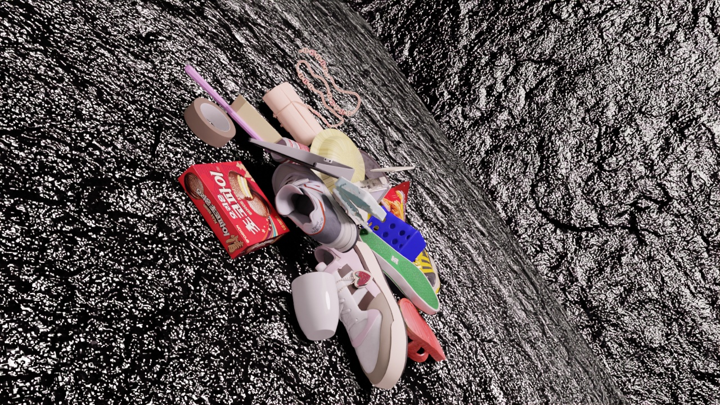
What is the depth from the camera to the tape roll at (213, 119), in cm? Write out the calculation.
Edge pixels: (190, 104), (228, 142)
Physical size across the line of sight ≈ 9.8 cm
Size in the image = √((228 − 190)² + (142 − 104)²) = 54 px
Focal length ≈ 520 px
Distance = focal length × physical size / size in the image = 520 × 9.8 / 54 = 94.4 cm
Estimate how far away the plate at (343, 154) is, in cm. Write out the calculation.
Edge pixels: (335, 129), (353, 182)
Physical size across the line of sight ≈ 12.8 cm
Size in the image = √((353 − 335)² + (182 − 129)²) = 56 px
Distance = focal length × physical size / size in the image = 520 × 12.8 / 56 = 118.9 cm
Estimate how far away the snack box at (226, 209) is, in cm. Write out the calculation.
Edge pixels: (196, 164), (256, 249)
Physical size across the line of sight ≈ 17.1 cm
Size in the image = √((256 − 196)² + (249 − 164)²) = 104 px
Distance = focal length × physical size / size in the image = 520 × 17.1 / 104 = 85.5 cm
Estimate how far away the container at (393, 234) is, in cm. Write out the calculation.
Edge pixels: (370, 216), (419, 254)
Physical size across the line of sight ≈ 13.7 cm
Size in the image = √((419 − 370)² + (254 − 216)²) = 62 px
Distance = focal length × physical size / size in the image = 520 × 13.7 / 62 = 114.9 cm
